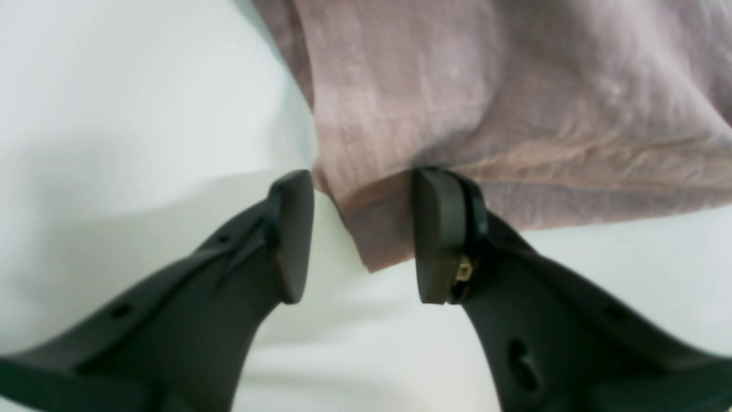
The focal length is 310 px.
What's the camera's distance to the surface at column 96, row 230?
I'd say 14 cm.

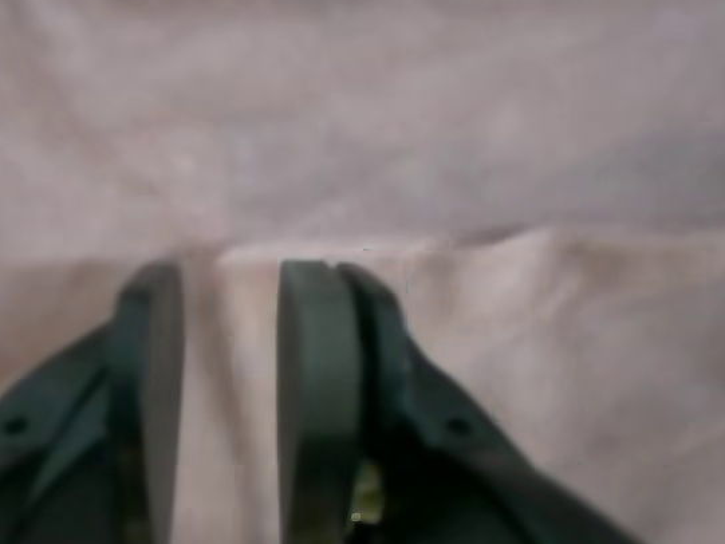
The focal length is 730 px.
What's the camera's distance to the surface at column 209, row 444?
I'd say 16 cm.

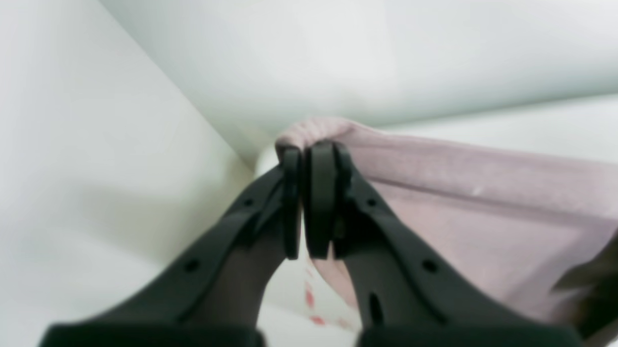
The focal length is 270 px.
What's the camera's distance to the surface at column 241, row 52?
I'd say 59 cm.

